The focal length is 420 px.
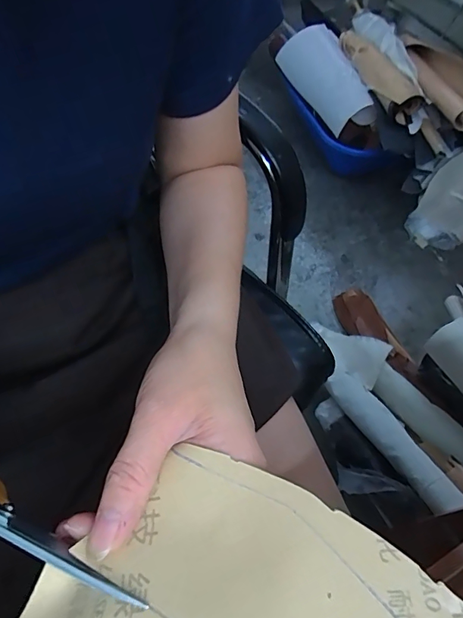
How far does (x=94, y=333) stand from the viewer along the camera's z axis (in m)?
0.38

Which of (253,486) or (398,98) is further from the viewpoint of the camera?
(398,98)

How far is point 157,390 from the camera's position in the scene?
192 millimetres

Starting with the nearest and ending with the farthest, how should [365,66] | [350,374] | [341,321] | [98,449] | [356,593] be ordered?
[356,593] < [98,449] < [350,374] < [341,321] < [365,66]

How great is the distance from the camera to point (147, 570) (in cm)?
16.5

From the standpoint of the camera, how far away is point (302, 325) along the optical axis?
1.782 feet

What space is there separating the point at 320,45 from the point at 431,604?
55.26 inches

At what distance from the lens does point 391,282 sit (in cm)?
114.0

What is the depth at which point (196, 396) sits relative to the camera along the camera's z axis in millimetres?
195

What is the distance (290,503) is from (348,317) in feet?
3.00

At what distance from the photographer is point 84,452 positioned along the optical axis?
33.7cm

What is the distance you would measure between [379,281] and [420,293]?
107 mm

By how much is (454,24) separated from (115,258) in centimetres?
181.3

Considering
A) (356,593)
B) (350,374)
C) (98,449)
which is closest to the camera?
(356,593)

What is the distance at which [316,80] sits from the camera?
4.032 feet

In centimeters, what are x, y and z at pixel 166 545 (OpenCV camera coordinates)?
(-2.6, 9.5, 17.0)

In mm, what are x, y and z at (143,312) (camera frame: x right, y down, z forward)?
(-80, 3, 385)

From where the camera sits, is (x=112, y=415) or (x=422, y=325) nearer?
(x=112, y=415)

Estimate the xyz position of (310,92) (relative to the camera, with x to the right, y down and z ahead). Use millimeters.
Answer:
(231, -633, 1242)

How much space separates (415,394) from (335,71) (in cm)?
92.0

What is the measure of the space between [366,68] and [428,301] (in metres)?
0.66

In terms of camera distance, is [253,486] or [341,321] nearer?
[253,486]

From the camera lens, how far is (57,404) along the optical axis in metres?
0.34
